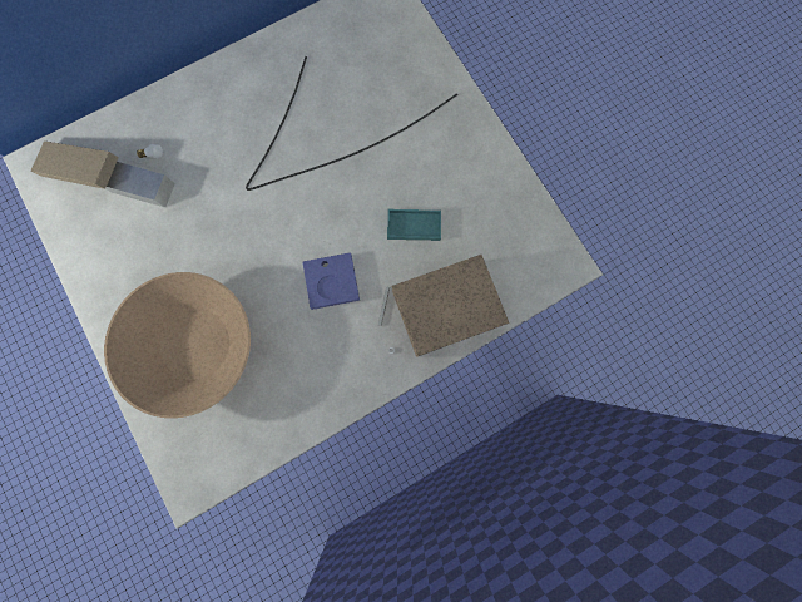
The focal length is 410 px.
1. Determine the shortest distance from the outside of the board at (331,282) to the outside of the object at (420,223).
67 mm.
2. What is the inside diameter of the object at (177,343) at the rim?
212 mm.
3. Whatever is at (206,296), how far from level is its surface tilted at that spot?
47 degrees.
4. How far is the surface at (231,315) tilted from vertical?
43 degrees.
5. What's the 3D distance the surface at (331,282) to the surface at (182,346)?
264 mm.
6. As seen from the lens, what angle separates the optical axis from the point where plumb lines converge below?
9 degrees.
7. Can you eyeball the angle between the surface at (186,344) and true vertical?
90 degrees.
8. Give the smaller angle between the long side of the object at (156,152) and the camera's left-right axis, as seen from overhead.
11 degrees.
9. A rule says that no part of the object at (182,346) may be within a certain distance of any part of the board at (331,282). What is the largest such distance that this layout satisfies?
98 mm.
